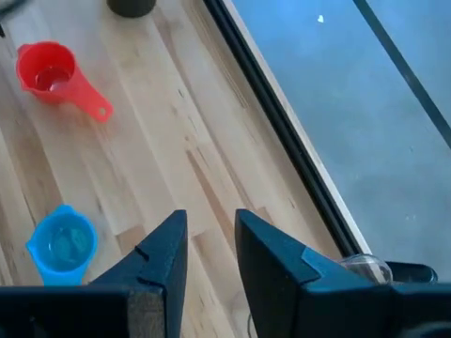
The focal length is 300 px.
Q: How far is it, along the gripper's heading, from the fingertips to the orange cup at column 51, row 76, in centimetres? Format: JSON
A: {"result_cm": 36}
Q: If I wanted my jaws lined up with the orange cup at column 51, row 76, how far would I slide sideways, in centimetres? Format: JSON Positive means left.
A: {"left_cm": 21}
